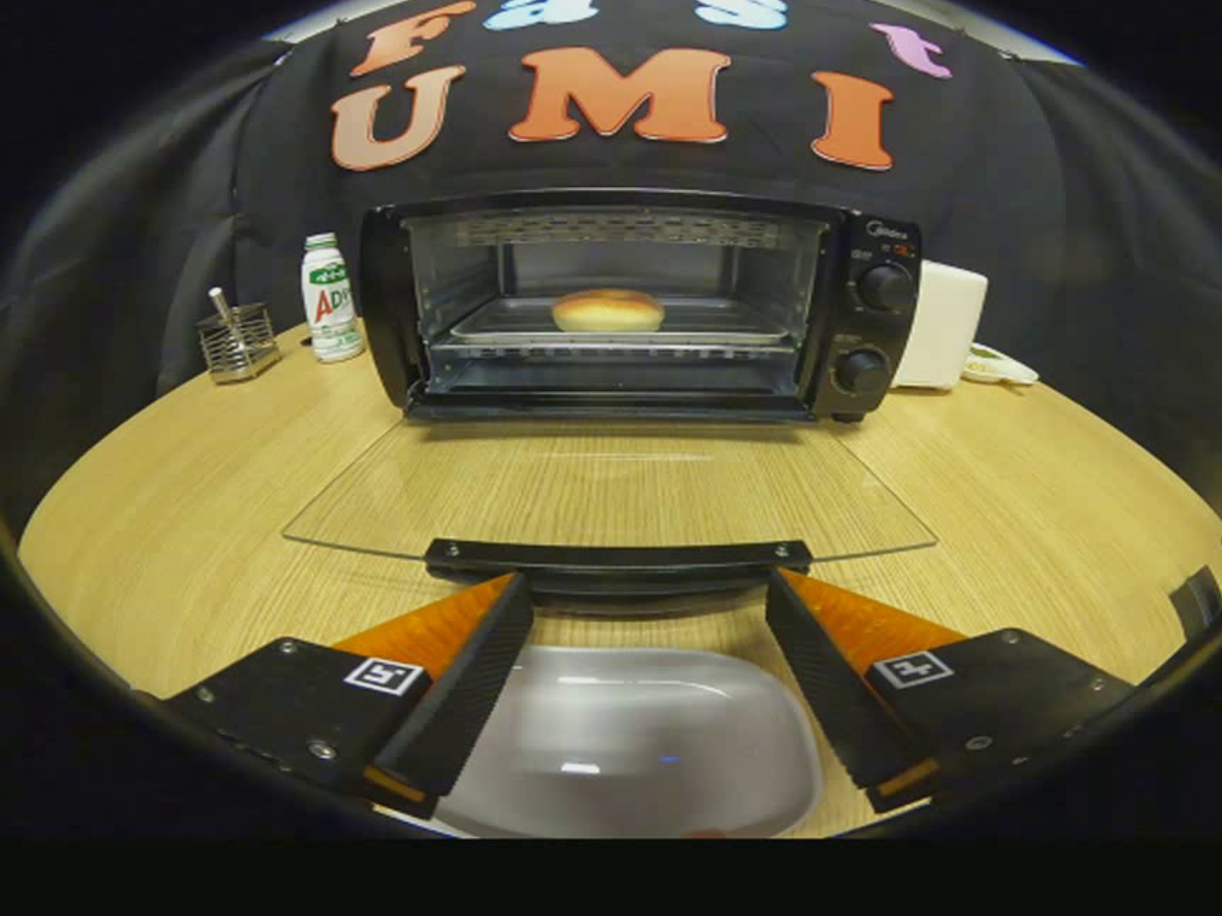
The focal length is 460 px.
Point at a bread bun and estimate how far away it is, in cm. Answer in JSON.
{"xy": [607, 309], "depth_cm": 30.4}
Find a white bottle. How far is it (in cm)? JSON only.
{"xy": [332, 299], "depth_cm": 42.3}
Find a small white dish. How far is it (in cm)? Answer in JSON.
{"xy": [997, 366], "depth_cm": 48.7}
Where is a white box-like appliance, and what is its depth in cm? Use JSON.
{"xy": [944, 324], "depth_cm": 36.7}
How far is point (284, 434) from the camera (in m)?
0.294
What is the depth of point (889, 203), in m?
0.644
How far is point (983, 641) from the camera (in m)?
0.073
